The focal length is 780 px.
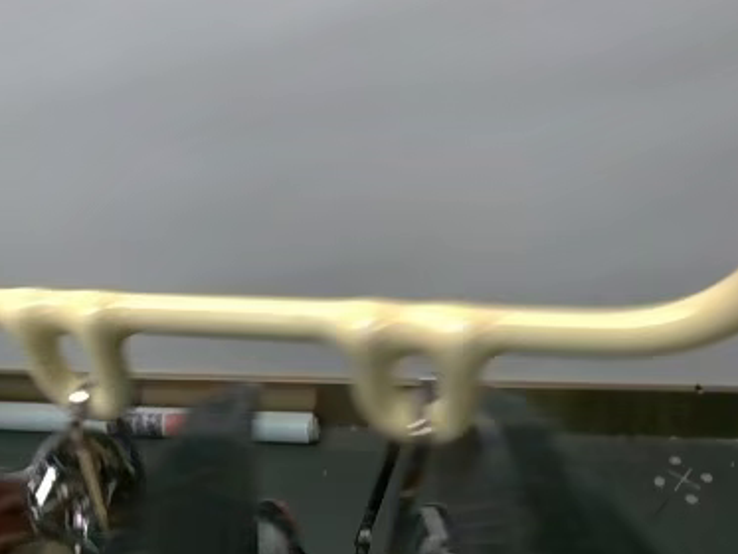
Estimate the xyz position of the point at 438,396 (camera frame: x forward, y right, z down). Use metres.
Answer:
(0.093, 0.008, 0.014)

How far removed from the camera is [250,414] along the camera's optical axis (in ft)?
0.28

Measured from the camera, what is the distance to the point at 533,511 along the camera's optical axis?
0.247 feet

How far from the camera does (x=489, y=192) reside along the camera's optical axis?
2.934 ft

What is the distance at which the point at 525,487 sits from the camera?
0.08 m

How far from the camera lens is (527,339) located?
0.336 ft

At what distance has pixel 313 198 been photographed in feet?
2.97

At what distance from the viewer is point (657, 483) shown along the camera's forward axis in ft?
3.55

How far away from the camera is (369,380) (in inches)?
3.92

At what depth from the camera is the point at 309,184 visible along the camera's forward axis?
0.89m
